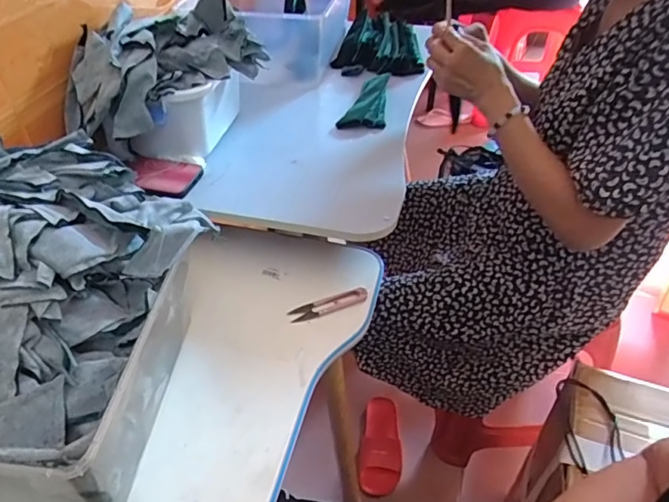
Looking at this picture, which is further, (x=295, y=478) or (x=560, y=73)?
(x=295, y=478)

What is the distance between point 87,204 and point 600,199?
1.993 feet

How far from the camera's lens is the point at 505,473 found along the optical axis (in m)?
1.190

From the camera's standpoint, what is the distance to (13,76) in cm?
65.0

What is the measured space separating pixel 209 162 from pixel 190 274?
217 mm

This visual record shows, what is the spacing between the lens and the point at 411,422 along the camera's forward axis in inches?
53.45

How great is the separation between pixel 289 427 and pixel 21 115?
544 mm

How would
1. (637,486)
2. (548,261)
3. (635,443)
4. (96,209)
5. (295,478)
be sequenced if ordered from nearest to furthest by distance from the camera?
(637,486)
(96,209)
(635,443)
(548,261)
(295,478)

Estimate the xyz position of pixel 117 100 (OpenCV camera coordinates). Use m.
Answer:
(-0.293, -0.203, 0.680)

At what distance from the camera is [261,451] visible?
1.664 ft

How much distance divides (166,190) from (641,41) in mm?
667

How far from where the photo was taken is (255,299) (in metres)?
0.666

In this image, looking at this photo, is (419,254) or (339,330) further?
(419,254)

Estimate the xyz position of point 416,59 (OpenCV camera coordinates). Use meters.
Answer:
(0.187, -0.438, 1.203)

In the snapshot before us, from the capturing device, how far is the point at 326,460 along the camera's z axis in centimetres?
112.1

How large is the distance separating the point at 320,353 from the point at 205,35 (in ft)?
1.741

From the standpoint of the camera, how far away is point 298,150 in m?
0.844

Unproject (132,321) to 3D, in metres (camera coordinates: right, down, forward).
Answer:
(-0.187, 0.066, 0.468)

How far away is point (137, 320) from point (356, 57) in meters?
0.873

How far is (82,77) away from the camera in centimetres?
69.1

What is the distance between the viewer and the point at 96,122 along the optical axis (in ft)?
2.217

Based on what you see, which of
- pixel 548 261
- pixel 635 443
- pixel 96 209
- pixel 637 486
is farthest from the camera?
pixel 548 261

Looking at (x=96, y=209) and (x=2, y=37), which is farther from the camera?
(x=2, y=37)
